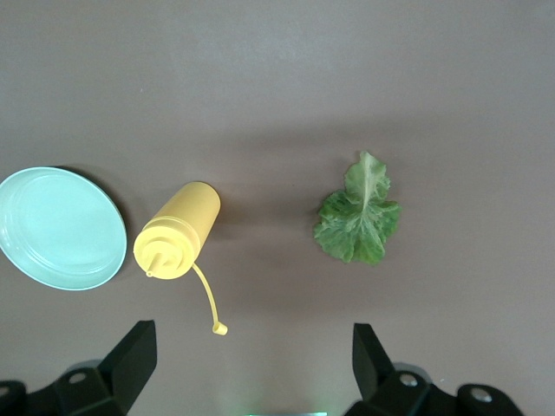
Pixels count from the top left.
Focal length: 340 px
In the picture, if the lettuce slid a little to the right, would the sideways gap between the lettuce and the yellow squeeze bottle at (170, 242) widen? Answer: yes
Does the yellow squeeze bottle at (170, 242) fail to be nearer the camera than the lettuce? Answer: no
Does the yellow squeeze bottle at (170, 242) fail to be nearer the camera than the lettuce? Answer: no
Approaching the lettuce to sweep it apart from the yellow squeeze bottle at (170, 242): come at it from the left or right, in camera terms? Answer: left
